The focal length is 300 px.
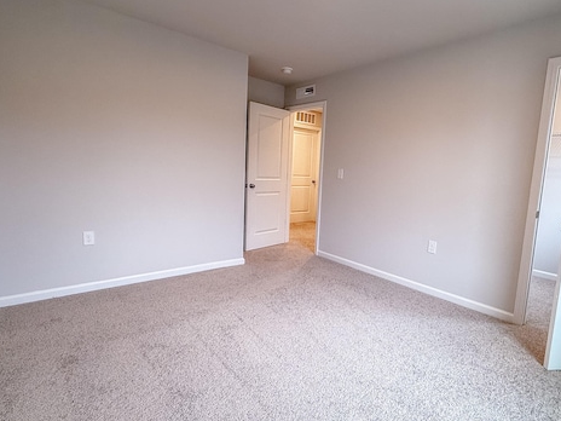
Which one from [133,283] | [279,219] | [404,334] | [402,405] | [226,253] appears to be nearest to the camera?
[402,405]

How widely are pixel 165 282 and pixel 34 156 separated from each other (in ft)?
5.03

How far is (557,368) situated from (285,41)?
348cm

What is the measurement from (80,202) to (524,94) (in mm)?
3883

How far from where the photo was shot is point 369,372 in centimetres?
181

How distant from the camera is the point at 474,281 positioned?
2614mm

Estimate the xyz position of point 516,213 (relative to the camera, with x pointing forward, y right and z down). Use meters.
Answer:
(2.32, 2.00, 0.03)

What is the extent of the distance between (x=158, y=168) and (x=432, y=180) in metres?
2.78

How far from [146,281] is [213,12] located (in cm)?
261

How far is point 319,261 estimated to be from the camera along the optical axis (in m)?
4.06

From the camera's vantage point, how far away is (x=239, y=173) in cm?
379

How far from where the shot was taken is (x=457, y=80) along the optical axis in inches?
104

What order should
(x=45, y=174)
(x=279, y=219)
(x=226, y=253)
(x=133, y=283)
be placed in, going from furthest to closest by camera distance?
1. (x=279, y=219)
2. (x=226, y=253)
3. (x=133, y=283)
4. (x=45, y=174)

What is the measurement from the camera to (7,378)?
1.84m

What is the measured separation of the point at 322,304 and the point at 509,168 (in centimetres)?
201

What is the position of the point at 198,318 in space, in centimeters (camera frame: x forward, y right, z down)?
(249, -62, 86)

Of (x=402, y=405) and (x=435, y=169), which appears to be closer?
(x=402, y=405)

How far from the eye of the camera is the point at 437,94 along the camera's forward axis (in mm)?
2801

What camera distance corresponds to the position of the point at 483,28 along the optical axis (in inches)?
92.7

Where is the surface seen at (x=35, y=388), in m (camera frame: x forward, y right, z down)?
(1.75, -1.26, 0.93)

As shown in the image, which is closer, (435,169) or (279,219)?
(435,169)

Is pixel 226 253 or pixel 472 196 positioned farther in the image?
pixel 226 253

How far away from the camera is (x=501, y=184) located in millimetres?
2410
